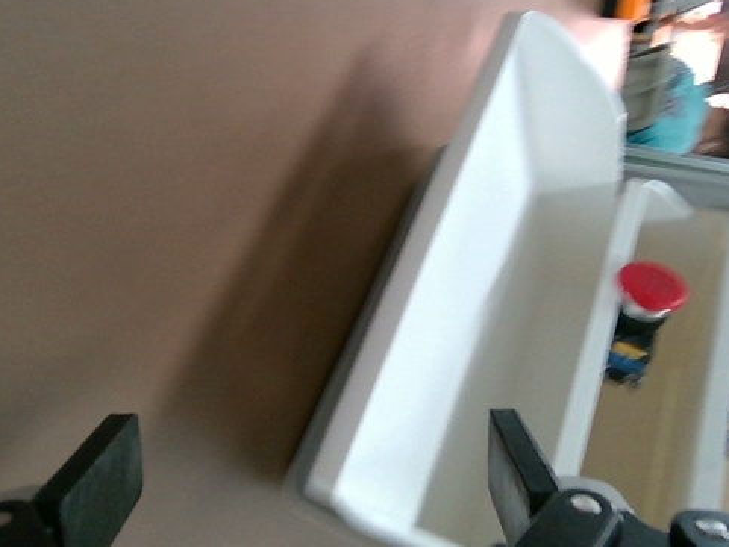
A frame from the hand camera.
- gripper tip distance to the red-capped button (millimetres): 257
